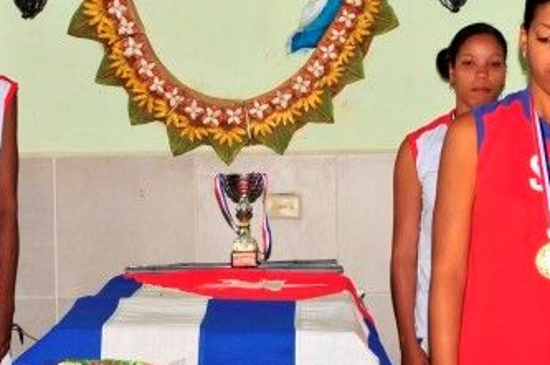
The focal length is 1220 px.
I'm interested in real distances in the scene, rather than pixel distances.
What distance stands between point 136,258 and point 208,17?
90 cm

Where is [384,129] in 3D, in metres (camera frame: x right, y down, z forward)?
(0.39, -0.19, 4.37)

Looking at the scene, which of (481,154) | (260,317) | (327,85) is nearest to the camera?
(481,154)

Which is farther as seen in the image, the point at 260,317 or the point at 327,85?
the point at 327,85

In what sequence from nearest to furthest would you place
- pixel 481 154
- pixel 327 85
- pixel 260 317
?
1. pixel 481 154
2. pixel 260 317
3. pixel 327 85

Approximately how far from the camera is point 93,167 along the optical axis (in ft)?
14.2

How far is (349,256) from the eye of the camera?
434 cm

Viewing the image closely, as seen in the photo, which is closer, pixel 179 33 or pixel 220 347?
pixel 220 347

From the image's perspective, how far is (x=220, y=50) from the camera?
4.39 m

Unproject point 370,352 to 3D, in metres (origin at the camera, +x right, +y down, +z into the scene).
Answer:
(0.22, 0.39, 2.79)

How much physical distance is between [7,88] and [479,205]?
1748mm

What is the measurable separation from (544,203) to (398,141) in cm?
202

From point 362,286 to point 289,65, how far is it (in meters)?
0.83

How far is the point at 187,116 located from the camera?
4.33 m

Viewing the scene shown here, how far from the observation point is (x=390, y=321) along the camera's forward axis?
171 inches

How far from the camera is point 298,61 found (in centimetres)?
439

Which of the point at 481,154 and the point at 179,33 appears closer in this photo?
the point at 481,154

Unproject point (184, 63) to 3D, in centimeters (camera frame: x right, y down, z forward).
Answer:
(-33, -43, 440)

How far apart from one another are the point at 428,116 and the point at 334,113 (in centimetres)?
33

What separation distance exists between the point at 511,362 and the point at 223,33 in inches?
90.2

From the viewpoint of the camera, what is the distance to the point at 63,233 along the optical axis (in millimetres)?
4341

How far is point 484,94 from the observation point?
11.4 feet

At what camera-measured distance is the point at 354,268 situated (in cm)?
435
